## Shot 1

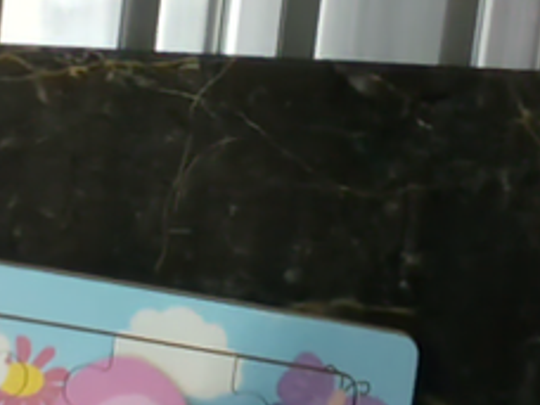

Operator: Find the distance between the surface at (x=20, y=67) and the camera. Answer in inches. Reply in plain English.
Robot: The depth of the surface at (x=20, y=67) is 10.4 in.
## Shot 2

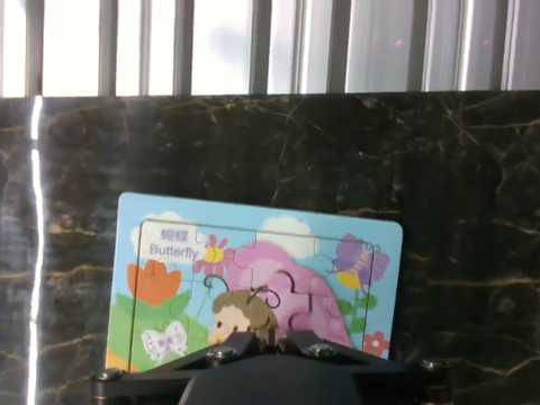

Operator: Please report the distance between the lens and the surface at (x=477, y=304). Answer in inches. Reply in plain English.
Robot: From where the picture was taken, the surface at (x=477, y=304) is about 10.2 in away.
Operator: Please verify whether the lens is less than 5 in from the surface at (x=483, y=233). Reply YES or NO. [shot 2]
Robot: NO.
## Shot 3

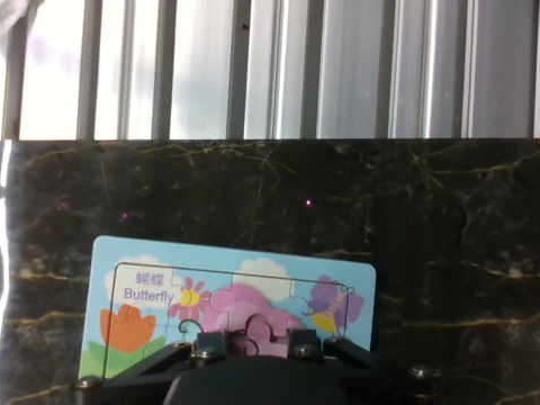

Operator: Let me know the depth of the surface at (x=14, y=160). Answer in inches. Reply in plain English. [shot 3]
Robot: The range from the camera to the surface at (x=14, y=160) is 10.6 in.
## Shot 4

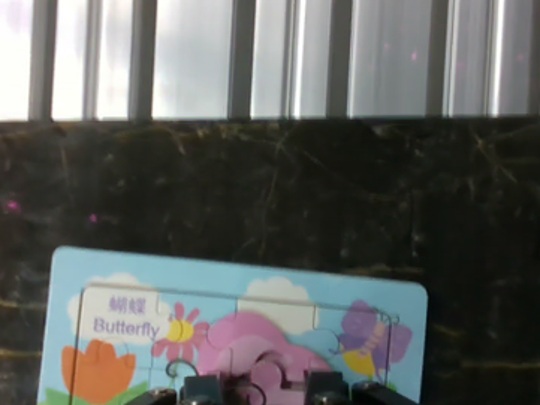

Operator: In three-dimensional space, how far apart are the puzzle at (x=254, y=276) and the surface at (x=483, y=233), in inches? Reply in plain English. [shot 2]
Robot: A straight line from the puzzle at (x=254, y=276) to the surface at (x=483, y=233) would be 4.7 in long.
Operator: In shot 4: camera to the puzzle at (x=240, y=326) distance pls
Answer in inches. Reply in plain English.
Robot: Measured from the camera, the puzzle at (x=240, y=326) is 10.4 in away.
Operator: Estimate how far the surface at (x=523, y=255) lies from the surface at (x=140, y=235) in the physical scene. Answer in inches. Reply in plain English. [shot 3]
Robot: In the real scene, the surface at (x=140, y=235) and the surface at (x=523, y=255) are separated by 8.0 in, point to point.
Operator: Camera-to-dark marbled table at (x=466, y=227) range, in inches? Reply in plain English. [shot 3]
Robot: The range from the camera to the dark marbled table at (x=466, y=227) is 10.6 in.
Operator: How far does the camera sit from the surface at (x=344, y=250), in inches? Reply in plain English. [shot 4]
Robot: Measured from the camera, the surface at (x=344, y=250) is 10.6 in away.
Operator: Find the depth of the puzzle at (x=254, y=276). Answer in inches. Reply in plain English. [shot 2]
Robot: The distance from the camera to the puzzle at (x=254, y=276) comes out to 10.4 in.
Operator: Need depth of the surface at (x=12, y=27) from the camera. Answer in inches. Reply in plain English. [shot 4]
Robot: The surface at (x=12, y=27) has a depth from the camera of 10.8 in.
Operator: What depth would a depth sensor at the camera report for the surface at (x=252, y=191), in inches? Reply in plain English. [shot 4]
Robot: The surface at (x=252, y=191) appears at a camera distance of 10.6 in.
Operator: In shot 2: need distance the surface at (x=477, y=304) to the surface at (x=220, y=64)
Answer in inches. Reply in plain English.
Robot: The Euclidean distance from the surface at (x=477, y=304) to the surface at (x=220, y=64) measures 7.1 in.
